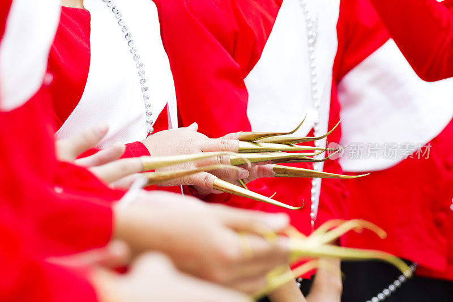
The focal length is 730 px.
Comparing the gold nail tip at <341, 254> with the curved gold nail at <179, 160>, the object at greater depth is the curved gold nail.
